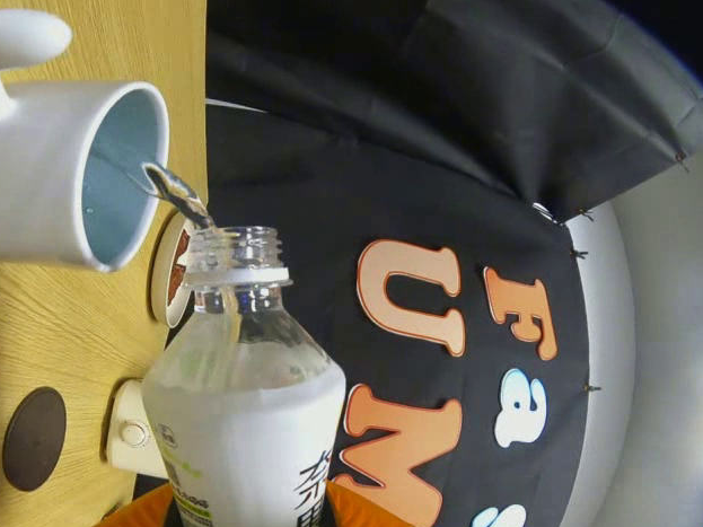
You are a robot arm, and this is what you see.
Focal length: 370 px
<question>Quick one: depth of point (x=445, y=489) in cm? No need to be exact. Leave out the unit.</question>
<answer>70</answer>
<question>Camera distance of point (x=460, y=492) in cm? No need to be exact. Leave out the unit.</question>
<answer>71</answer>
<question>For this image, determine the depth of the bottle at (x=245, y=439). Use cm. No need to be exact. Leave out the unit.</question>
<answer>7</answer>
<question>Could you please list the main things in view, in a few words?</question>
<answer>Bottle, mug, bowl, letters, black backdrop</answer>
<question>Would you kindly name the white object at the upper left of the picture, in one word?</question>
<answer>Mug</answer>
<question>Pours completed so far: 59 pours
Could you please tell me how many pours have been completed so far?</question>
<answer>So far, 59 pours have been completed.</answer>
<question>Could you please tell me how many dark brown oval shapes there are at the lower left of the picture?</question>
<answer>There is one dark brown oval shape.</answer>
